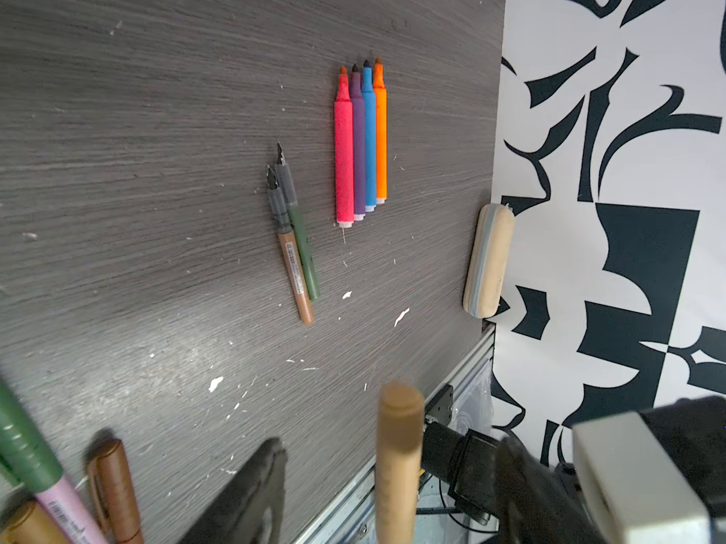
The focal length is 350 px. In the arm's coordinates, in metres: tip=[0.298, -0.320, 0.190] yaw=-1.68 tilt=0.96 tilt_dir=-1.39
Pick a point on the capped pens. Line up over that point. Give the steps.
Capped pens: pixel (71, 508)
Where the gripper would land: (127, 314)
Offset right in the image ≈ -0.040 m
Offset up in the image ≈ -0.086 m
Image right, in the arm's axes = (cos(yaw), sin(yaw)) = (cos(-1.68), sin(-1.68)) = (-0.109, -0.994)
Image up, in the arm's axes = (-sin(yaw), cos(yaw)) = (0.994, -0.109)
Move = offset right * image right + offset up * image up = -0.040 * (-0.109, -0.994) + (-0.086) * (0.994, -0.109) = (-0.081, 0.049) m
New position = tip + move = (0.298, -0.320) + (-0.081, 0.049) = (0.217, -0.271) m
Length of the move = sqrt((-0.081)^2 + 0.049^2) = 0.095 m
Lined up before the move (within 0.02 m)? 0.095 >= 0.02, so no
